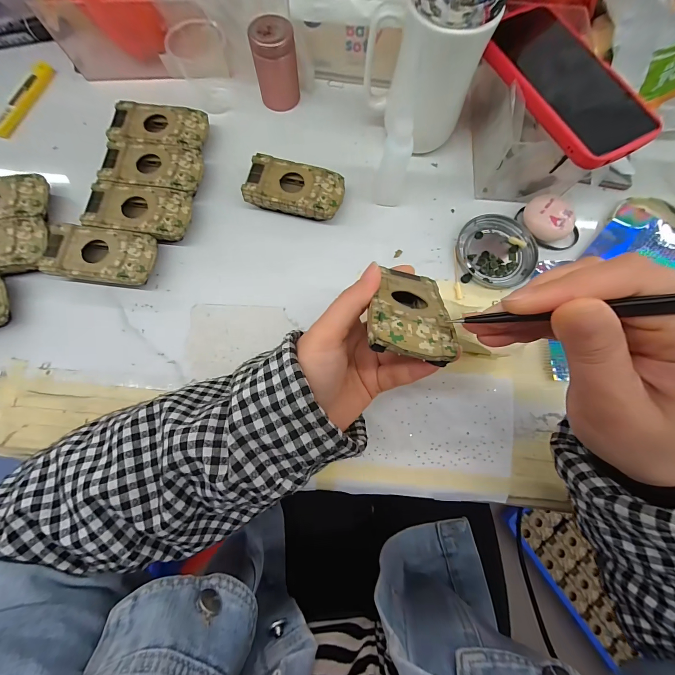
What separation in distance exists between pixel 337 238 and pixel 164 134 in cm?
20.9

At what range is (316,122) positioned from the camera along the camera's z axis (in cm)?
35.1

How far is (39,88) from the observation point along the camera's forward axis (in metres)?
0.34

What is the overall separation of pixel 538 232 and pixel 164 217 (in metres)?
0.37

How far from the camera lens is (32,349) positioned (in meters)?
0.28

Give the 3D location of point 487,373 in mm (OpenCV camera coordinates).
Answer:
(140, 34, 280)

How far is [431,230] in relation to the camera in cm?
31.7

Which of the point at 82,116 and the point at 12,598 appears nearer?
the point at 12,598

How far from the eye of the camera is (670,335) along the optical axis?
0.12 m

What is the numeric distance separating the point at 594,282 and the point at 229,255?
0.29m

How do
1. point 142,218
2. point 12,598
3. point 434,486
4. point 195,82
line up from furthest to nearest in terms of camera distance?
1. point 195,82
2. point 142,218
3. point 434,486
4. point 12,598

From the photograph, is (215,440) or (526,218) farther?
(526,218)

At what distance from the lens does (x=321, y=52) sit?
33.5 centimetres

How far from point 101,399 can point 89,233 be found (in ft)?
0.51

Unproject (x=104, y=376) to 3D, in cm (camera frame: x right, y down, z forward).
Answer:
(-21.2, 3.5, 27.2)

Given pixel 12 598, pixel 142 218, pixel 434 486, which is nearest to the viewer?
pixel 12 598

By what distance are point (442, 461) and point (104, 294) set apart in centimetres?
35.2

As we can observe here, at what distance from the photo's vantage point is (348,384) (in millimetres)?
217

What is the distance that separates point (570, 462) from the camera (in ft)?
0.61

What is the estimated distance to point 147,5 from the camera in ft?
0.99

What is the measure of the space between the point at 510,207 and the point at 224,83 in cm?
34.2

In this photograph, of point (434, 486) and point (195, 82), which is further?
point (195, 82)

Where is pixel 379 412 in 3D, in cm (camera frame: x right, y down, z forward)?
(3.8, 6.8, 26.8)
